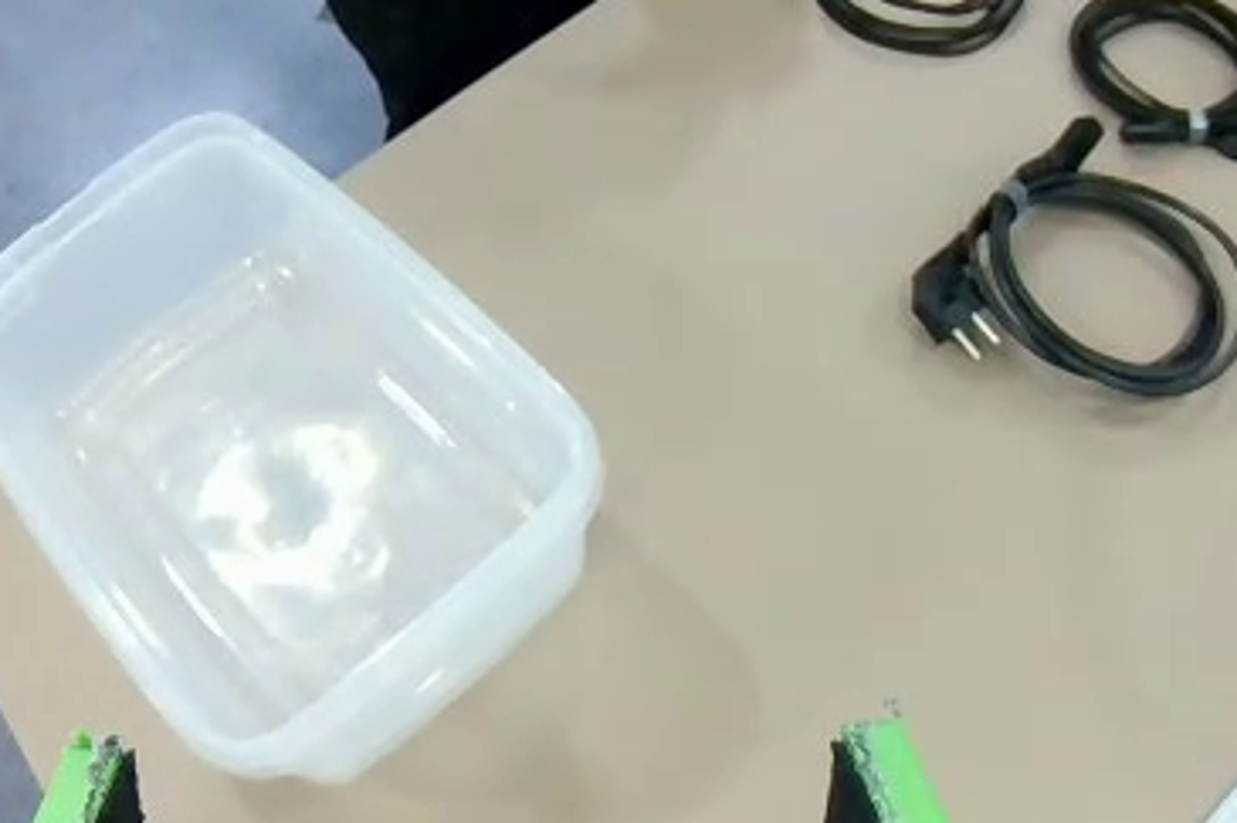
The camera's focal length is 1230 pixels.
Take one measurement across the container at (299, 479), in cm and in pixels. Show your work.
Physical span ≈ 21.4 cm
Opposite edges: (82, 604), (450, 282)
Apparent span = √((450 - 82)² + (604 - 282)²) = 489 px
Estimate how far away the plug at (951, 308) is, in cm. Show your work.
Physical span ≈ 5.4 cm
Opposite edges: (934, 254), (966, 354)
Apparent span = √((966 - 934)² + (354 - 254)²) = 105 px
Distance = focal length × physical span / apparent span = 1230 × 5.4 / 105 = 63.3 cm
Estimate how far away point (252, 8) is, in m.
2.329
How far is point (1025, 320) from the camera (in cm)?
57.7
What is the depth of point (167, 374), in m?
0.691
